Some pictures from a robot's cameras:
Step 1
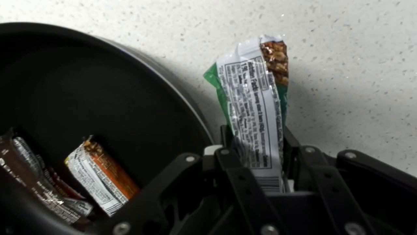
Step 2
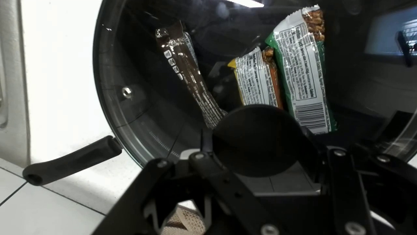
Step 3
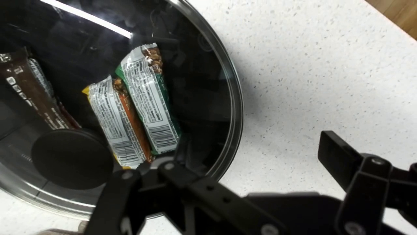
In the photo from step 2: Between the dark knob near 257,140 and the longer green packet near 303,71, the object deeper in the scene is the longer green packet.
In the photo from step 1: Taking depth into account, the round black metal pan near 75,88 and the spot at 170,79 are 12.0 centimetres apart.
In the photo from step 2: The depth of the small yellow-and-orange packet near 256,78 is 23.4 centimetres.
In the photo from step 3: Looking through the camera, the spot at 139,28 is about 24.5 centimetres away.
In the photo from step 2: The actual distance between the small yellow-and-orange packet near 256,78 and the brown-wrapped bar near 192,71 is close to 6.5 centimetres.
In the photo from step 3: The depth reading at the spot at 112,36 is 24.7 centimetres.
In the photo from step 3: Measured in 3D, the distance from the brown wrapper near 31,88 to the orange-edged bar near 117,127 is 9.1 centimetres.
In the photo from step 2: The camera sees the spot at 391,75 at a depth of 22.9 centimetres.
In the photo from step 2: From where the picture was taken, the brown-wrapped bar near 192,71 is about 24.5 centimetres away.
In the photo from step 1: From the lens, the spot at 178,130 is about 24.1 centimetres away.
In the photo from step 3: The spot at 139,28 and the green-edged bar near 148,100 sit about 7.6 centimetres from each other.
